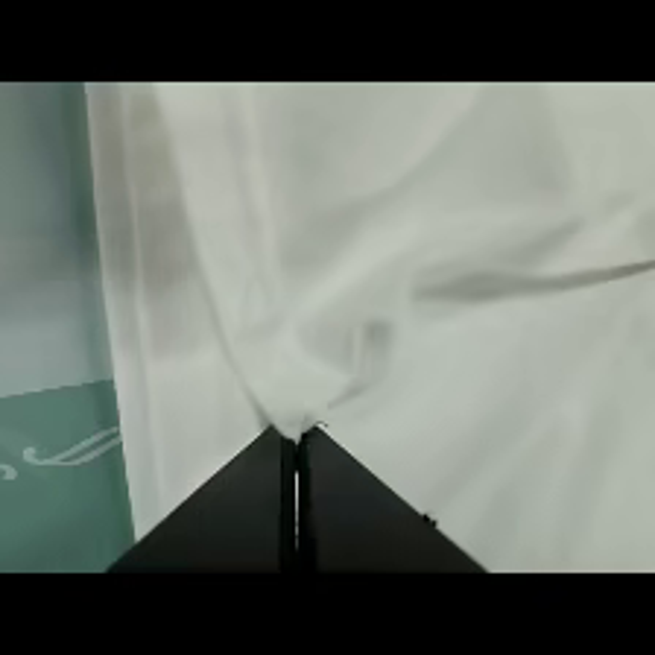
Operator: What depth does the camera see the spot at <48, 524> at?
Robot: 19.1 centimetres
